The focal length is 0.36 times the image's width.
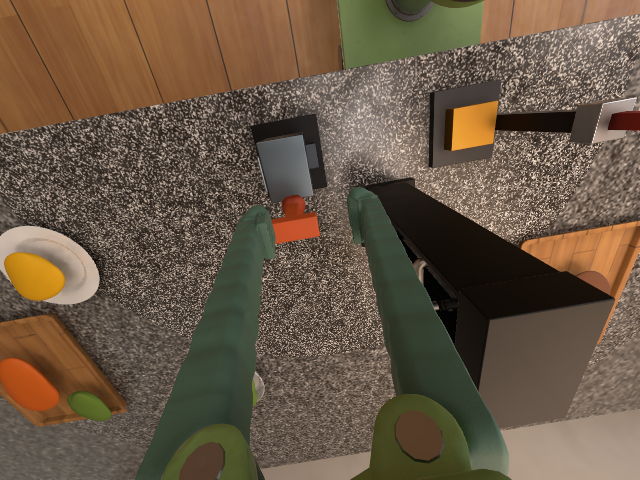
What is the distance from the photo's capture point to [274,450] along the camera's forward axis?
4.278 ft

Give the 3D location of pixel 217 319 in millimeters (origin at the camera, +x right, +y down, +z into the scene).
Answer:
(-41, 32, 101)

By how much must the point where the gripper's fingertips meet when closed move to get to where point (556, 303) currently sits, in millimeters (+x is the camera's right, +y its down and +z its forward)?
(235, 80, 7)

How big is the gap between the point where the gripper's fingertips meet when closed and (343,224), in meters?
0.565

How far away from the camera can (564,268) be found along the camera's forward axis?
2.963ft

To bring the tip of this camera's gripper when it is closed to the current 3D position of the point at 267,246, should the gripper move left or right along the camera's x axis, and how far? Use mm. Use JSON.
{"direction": "left", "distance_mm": 34}

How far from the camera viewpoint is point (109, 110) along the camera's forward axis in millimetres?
1412

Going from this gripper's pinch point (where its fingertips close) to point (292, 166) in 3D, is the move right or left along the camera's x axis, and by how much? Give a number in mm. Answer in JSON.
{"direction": "left", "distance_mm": 45}

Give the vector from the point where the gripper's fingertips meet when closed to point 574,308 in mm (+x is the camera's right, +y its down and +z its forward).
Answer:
(248, 84, 2)

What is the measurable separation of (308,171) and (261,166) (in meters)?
0.092

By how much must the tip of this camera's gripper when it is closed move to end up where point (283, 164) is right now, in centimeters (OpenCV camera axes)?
(-6.2, -12.8, 25.8)

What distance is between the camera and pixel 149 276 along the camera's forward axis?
83.0 cm

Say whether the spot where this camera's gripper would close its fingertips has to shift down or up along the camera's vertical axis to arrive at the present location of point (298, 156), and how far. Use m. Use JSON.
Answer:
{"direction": "up", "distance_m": 0.142}

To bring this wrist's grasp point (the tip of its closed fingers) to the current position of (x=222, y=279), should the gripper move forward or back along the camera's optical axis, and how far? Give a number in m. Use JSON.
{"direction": "back", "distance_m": 0.103}

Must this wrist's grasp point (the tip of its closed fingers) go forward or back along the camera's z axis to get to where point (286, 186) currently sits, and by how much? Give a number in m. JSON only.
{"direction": "forward", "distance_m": 0.276}

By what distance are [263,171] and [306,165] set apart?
0.086m

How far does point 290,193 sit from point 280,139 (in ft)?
0.342

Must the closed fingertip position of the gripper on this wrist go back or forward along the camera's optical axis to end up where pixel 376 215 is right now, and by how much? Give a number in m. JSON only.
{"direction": "back", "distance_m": 0.056}

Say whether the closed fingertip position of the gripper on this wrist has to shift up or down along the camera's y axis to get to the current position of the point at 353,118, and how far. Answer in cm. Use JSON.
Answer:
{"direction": "up", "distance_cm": 30.3}

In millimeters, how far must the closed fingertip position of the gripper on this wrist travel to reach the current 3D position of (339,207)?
544
